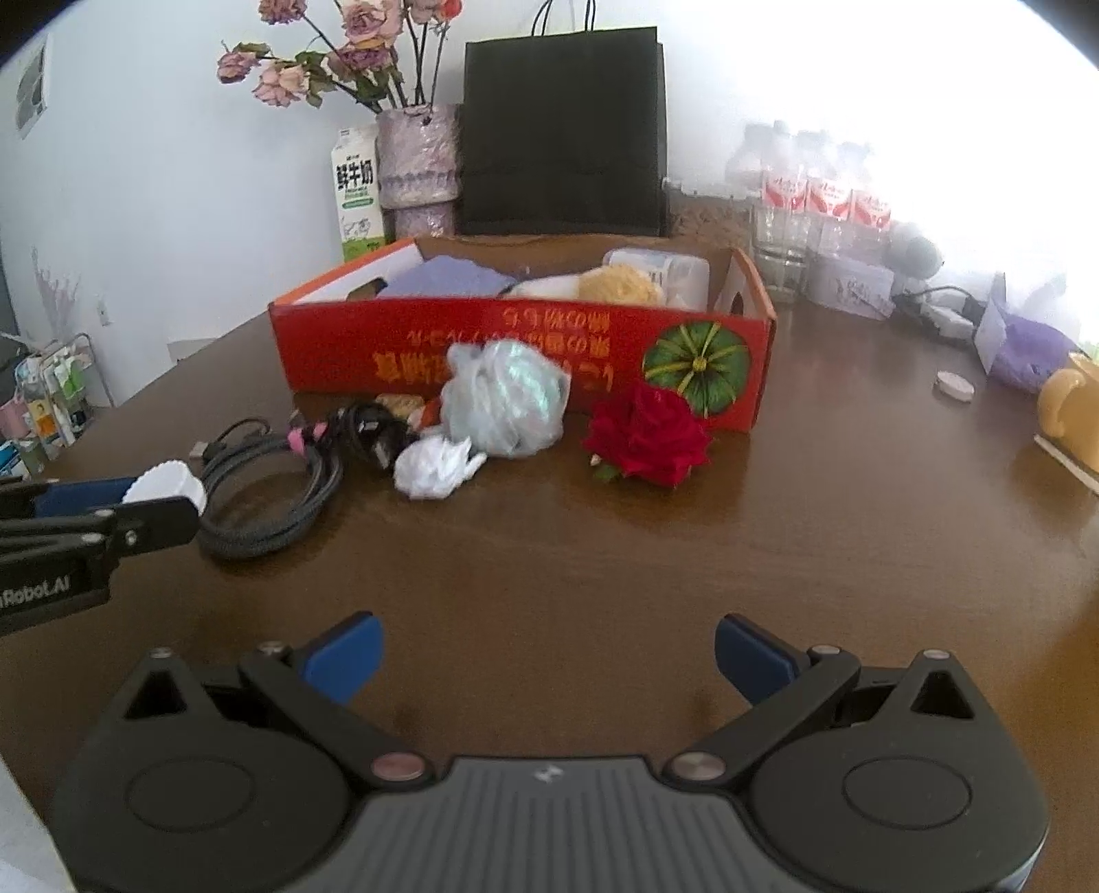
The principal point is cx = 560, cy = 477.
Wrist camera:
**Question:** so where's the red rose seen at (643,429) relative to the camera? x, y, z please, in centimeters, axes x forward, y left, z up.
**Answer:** [23.5, -4.3, 3.1]

